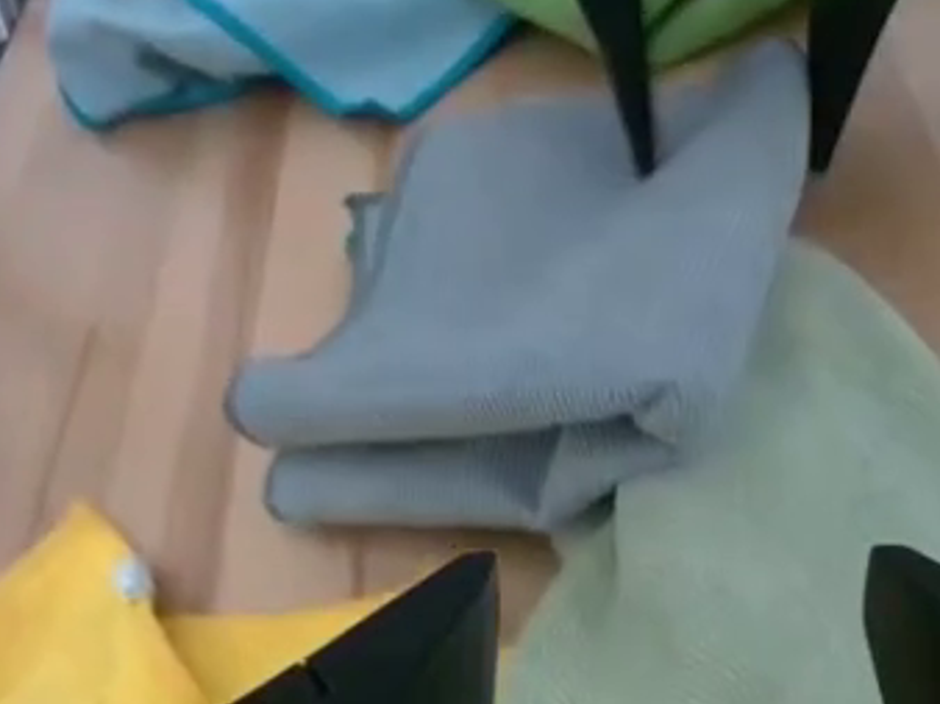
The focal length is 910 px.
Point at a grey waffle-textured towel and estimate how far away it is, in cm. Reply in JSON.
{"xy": [518, 379], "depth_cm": 21.4}
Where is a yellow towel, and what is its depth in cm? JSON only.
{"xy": [62, 677], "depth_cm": 23.1}
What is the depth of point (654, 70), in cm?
33.5
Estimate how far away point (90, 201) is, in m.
0.383
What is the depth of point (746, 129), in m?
0.263
